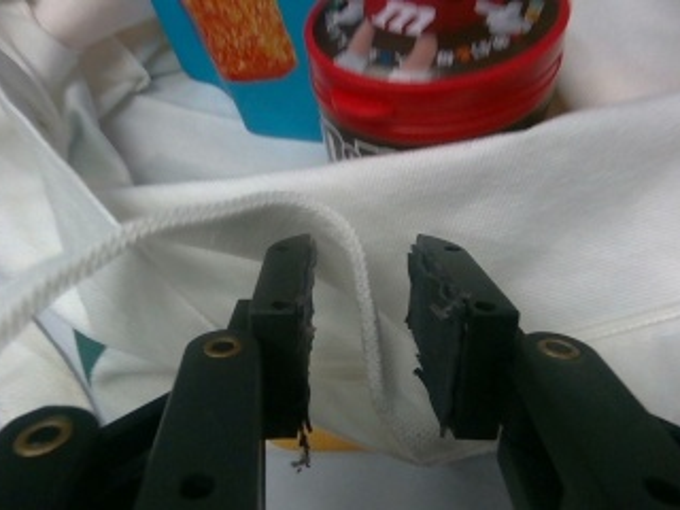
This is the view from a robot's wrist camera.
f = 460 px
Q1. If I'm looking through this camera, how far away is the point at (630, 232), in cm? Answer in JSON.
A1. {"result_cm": 11.6}

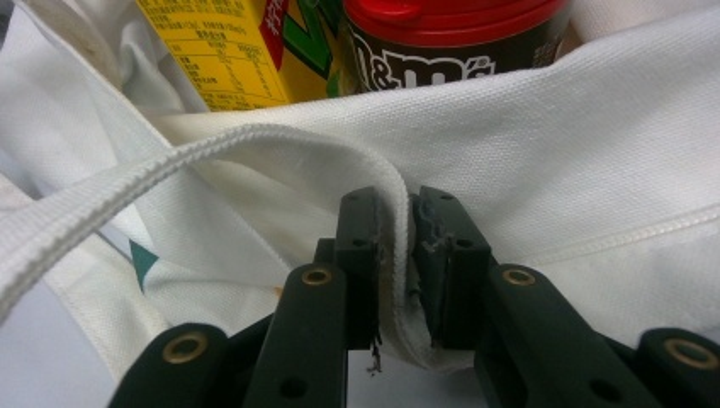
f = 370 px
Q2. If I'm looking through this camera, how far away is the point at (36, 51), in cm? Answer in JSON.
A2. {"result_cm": 14.2}

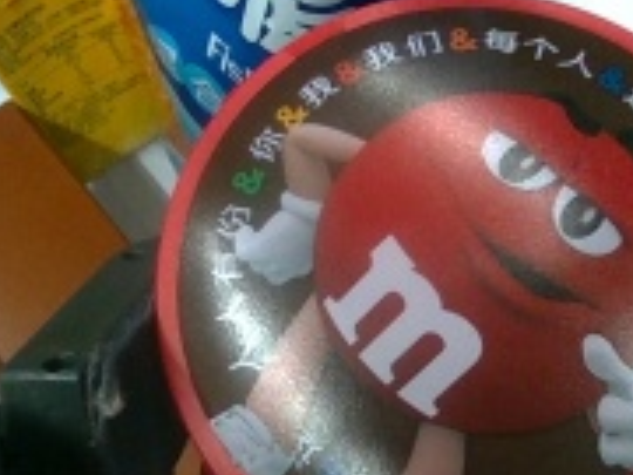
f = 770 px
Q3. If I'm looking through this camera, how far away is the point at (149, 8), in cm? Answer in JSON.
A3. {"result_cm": 17.2}

